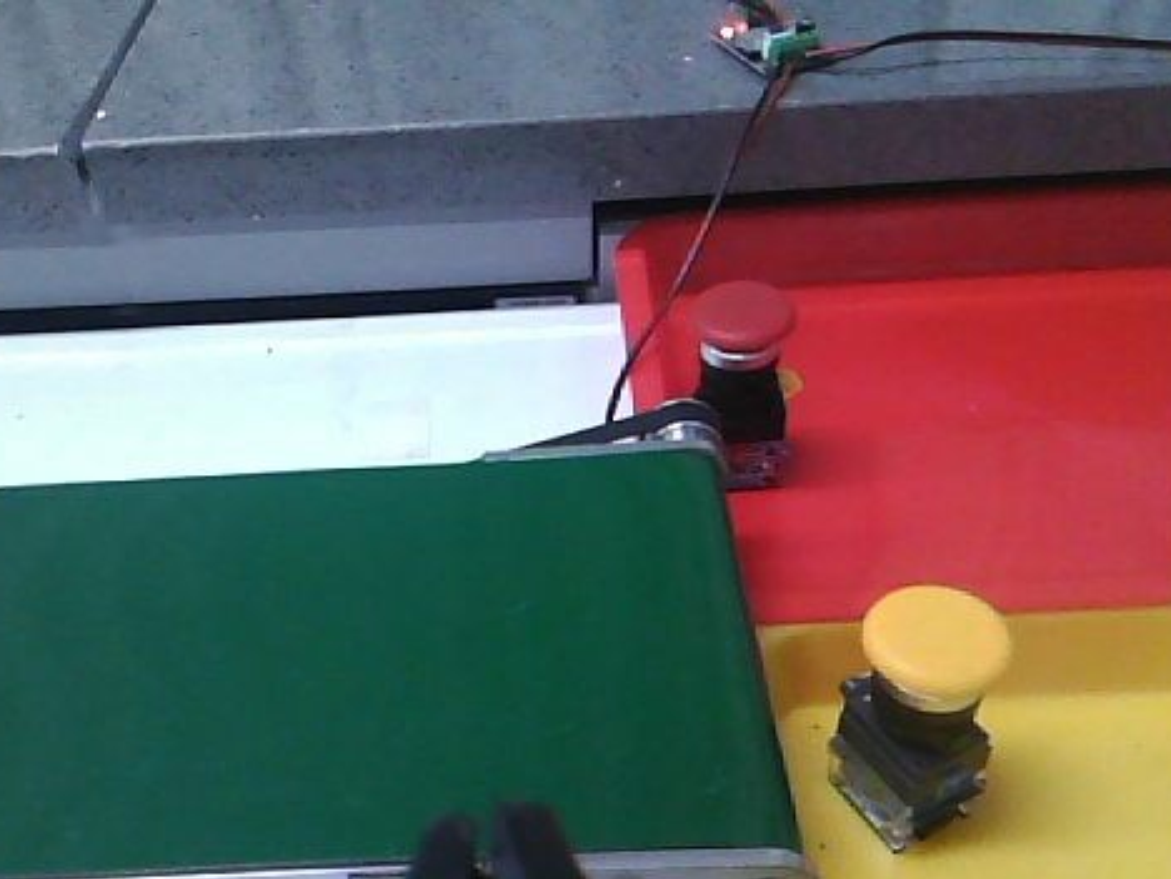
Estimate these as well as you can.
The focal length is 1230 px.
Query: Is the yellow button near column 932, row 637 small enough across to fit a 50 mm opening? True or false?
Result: true
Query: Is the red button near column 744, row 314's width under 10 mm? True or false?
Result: false
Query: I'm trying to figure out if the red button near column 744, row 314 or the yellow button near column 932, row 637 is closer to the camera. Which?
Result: the yellow button
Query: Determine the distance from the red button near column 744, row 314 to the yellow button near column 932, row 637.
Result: That's roughly 158 mm.
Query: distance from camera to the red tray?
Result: I'd estimate 496 mm.
